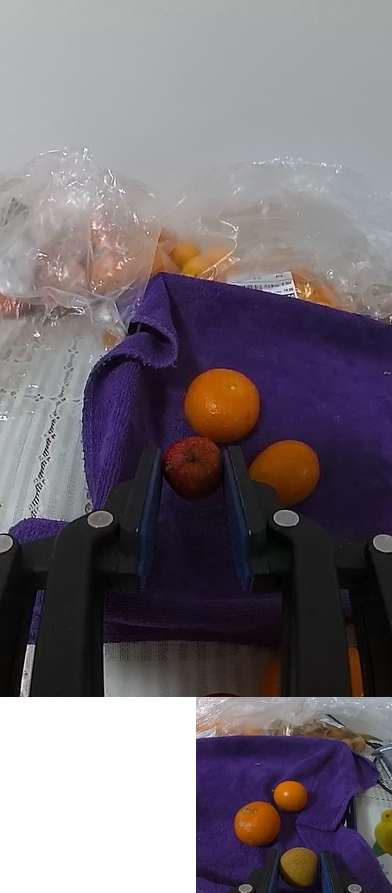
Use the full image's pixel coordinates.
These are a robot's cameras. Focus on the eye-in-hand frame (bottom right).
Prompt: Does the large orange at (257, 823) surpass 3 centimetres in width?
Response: Yes.

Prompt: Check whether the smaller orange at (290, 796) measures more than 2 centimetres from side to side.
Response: Yes.

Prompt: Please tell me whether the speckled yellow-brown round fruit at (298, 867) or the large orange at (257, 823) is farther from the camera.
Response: The large orange is the farther one.

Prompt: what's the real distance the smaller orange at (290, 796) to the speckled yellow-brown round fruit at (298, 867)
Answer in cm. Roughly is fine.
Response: They're about 8 centimetres apart.

